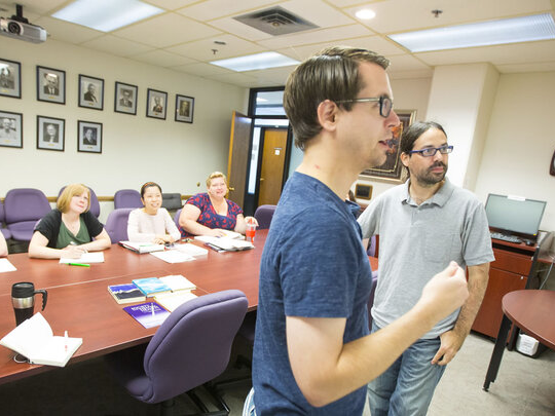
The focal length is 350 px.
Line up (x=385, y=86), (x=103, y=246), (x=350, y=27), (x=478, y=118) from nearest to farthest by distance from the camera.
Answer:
1. (x=385, y=86)
2. (x=103, y=246)
3. (x=350, y=27)
4. (x=478, y=118)

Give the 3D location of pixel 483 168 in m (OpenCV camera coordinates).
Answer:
(2.48, -0.47, 4.30)

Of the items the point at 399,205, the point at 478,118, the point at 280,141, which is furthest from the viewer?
the point at 280,141

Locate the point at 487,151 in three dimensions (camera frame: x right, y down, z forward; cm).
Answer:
(251, -68, 427)

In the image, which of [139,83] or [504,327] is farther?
[139,83]

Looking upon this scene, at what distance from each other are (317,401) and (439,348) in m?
0.99

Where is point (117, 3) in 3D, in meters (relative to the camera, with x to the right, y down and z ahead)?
(-1.47, -1.88, 3.11)

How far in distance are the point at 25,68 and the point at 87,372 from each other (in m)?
3.87

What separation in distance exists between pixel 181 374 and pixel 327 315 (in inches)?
46.1

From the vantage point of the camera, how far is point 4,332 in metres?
1.28

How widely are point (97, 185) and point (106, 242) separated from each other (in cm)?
295

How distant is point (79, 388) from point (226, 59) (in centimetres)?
408

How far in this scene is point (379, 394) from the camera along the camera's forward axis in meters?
1.56

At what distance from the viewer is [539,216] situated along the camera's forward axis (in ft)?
11.6

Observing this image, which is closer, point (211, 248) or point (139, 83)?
point (211, 248)

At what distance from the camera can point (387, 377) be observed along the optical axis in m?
1.53

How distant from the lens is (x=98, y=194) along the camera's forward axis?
505 cm

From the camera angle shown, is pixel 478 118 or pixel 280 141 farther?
pixel 280 141

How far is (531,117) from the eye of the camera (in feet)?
13.1

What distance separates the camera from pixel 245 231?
357 cm

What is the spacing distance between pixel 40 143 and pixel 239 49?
9.39 ft

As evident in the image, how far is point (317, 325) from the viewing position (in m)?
0.59

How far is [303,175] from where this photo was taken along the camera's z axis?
0.71m
